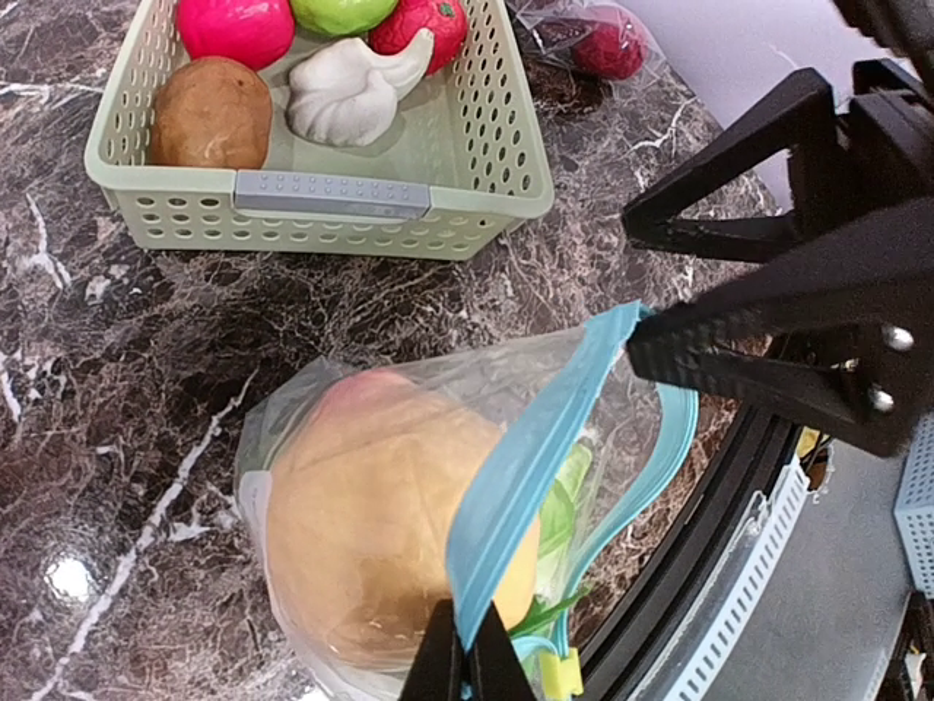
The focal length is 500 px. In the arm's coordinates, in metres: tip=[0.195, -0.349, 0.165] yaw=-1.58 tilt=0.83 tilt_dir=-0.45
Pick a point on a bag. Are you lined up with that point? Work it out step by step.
Bag: pixel (361, 466)
Spot straight below the gripper: (333, 555)
Offset right in the image ≈ -0.020 m (as if seen from straight overhead; perspective puts the point's pixel right of the landing spot)
Offset up in the image ≈ 0.033 m
Image right, in the arm's axes = (cos(yaw), sin(yaw)) = (cos(-1.58), sin(-1.58)) = (-0.009, -1.000)
Image up, in the arm's axes = (-sin(yaw), cos(yaw)) = (1.000, -0.009)
Move = offset right · image right + offset up · image up = -0.020 · (-0.009, -1.000) + 0.033 · (1.000, -0.009) = (0.033, 0.020) m
Target = tip + move = (0.195, -0.349) + (0.033, 0.020) = (0.228, -0.329) m
Length of the move = √(0.033² + 0.020²) = 0.039 m
Lined up (within 0.02 m)? 0.039 ≥ 0.02, so no
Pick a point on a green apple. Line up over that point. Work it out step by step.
Green apple: pixel (342, 18)
Spot straight below the gripper: (333, 555)
Offset right in the image ≈ -0.033 m
Offset up in the image ≈ 0.284 m
Image right, in the arm's axes = (cos(yaw), sin(yaw)) = (cos(-1.58), sin(-1.58)) = (-0.009, -1.000)
Image up, in the arm's axes = (-sin(yaw), cos(yaw)) = (1.000, -0.009)
Move = offset right · image right + offset up · image up = -0.033 · (-0.009, -1.000) + 0.284 · (1.000, -0.009) = (0.284, 0.030) m
Target = tip + move = (0.195, -0.349) + (0.284, 0.030) = (0.479, -0.319) m
Length of the move = √(0.284² + 0.030²) = 0.286 m
Lined up before moving (within 0.02 m)? 0.286 ≥ 0.02, so no
